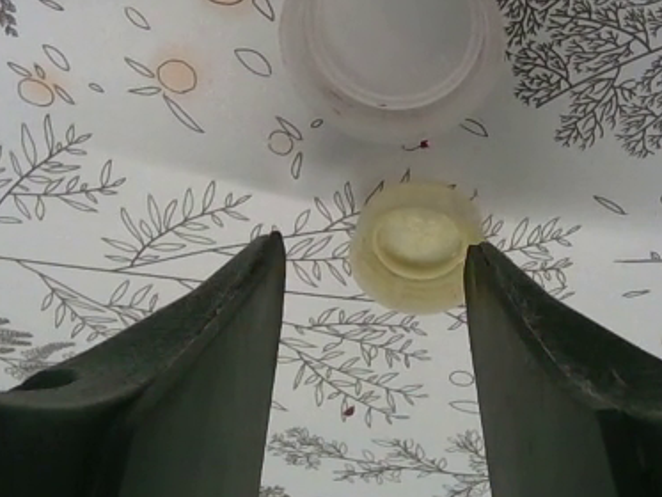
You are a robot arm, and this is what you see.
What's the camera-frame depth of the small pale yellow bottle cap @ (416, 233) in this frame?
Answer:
Around 6.3 in.
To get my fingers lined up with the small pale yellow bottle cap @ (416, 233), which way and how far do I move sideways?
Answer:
Right: 0.4 in.
